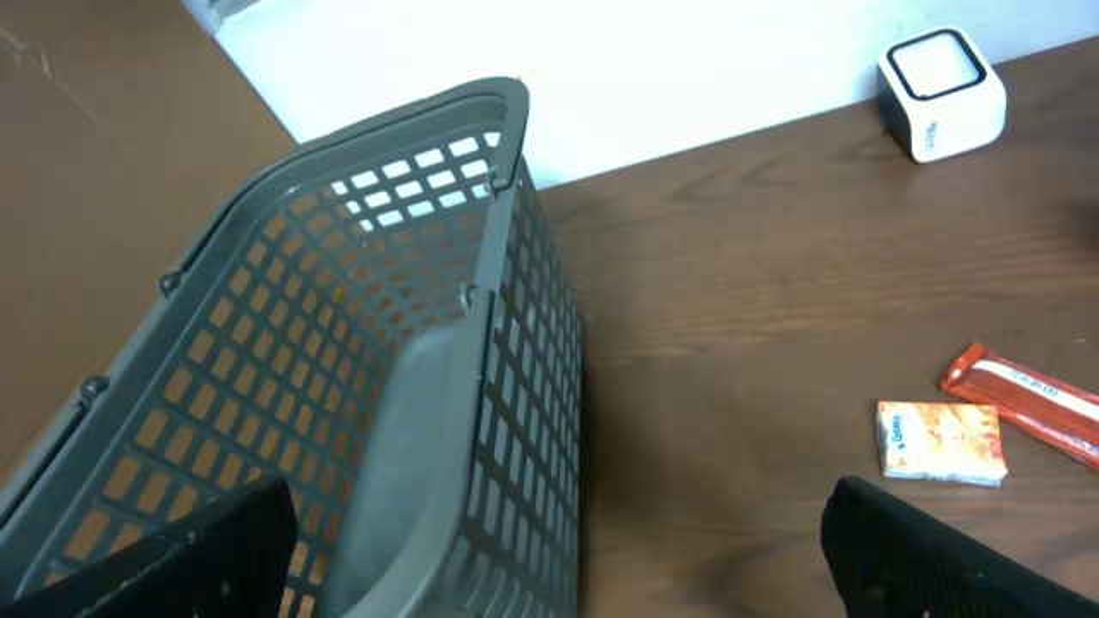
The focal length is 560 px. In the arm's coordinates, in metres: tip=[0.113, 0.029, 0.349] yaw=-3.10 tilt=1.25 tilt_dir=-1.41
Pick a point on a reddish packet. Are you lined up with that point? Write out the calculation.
Reddish packet: at (1043, 405)
Going straight down, the gripper lands: below the image
Gap right in the image: about 0.240 m
Gap up in the image: about 0.178 m
Image right, in the arm's axes = (cos(yaw), sin(yaw)) = (cos(-3.10), sin(-3.10)) = (-0.999, -0.042)
Image up, in the arm's axes = (-sin(yaw), cos(yaw)) = (0.042, -0.999)
Move = gap right * image right + gap up * image up = 0.240 * (-0.999, -0.042) + 0.178 * (0.042, -0.999) = (-0.232, -0.188) m
Target = tip + move = (0.113, 0.029) + (-0.232, -0.188) = (-0.119, -0.159) m
Distance to move = sqrt((-0.232)^2 + (-0.188)^2) = 0.299 m
Lined up (within 0.02 m)? 0.299 >= 0.02, so no
